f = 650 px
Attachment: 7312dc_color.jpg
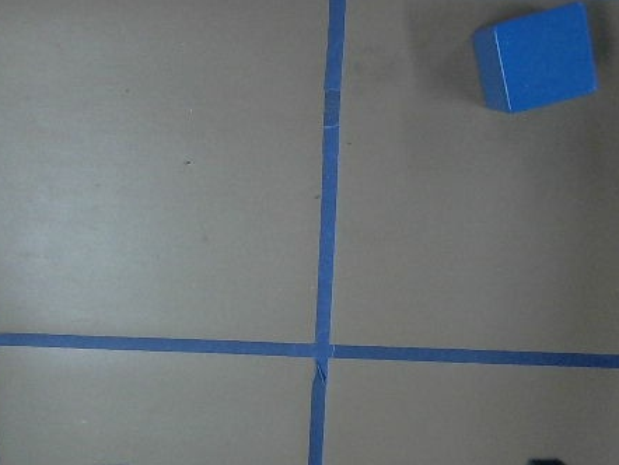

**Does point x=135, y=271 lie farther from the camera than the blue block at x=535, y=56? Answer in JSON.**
{"value": true}

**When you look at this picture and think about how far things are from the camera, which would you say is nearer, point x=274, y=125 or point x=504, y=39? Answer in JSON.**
{"value": "point x=504, y=39"}

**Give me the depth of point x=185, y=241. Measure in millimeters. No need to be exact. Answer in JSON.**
{"value_mm": 438}

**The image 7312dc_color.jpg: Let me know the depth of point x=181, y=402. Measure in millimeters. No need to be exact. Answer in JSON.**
{"value_mm": 465}

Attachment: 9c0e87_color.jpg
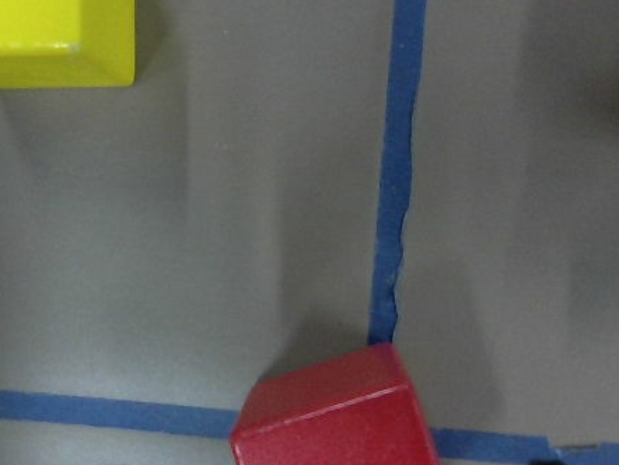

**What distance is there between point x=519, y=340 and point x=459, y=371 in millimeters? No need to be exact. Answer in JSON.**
{"value_mm": 21}

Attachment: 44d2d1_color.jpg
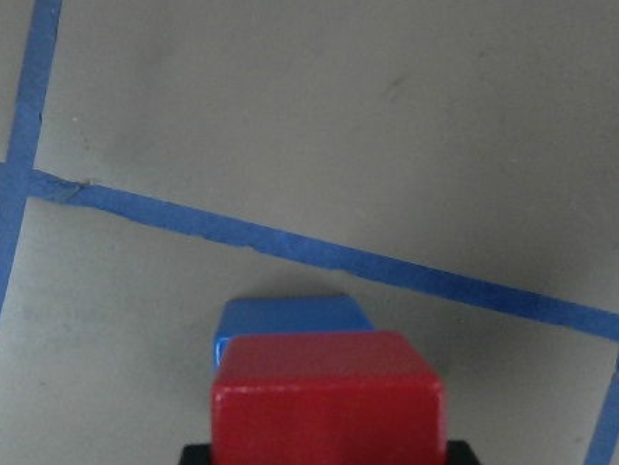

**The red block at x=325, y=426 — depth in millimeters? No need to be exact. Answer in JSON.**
{"value_mm": 138}

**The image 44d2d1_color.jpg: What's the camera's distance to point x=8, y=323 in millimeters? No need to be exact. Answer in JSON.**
{"value_mm": 233}

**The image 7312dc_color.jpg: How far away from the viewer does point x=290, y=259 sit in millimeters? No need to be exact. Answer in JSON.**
{"value_mm": 440}

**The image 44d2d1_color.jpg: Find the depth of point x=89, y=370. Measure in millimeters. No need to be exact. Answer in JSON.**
{"value_mm": 237}

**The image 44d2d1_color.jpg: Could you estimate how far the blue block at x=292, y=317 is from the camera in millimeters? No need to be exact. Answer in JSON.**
{"value_mm": 214}

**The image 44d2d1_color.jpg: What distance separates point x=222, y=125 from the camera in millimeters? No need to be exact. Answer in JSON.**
{"value_mm": 231}

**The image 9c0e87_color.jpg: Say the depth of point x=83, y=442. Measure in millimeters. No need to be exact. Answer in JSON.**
{"value_mm": 216}

